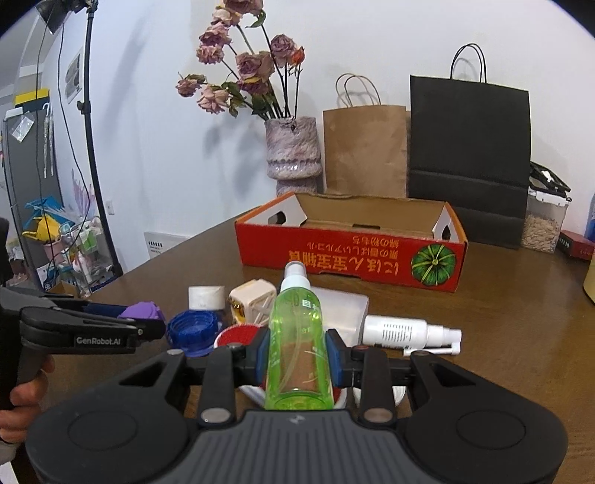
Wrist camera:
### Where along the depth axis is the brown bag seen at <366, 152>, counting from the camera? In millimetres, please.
Around 557 millimeters.

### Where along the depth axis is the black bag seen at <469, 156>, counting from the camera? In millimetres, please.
Around 420 millimeters.

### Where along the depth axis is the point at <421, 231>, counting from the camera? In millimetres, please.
Around 514 millimeters.

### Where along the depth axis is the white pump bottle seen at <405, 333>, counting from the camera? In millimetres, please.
Around 233 millimeters.

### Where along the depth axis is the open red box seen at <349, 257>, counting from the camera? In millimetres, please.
Around 358 millimeters.

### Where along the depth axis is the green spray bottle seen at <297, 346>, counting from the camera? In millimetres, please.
Around 122 millimeters.

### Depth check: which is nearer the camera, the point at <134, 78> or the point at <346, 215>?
The point at <346, 215>.

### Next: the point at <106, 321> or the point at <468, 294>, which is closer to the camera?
The point at <106, 321>.

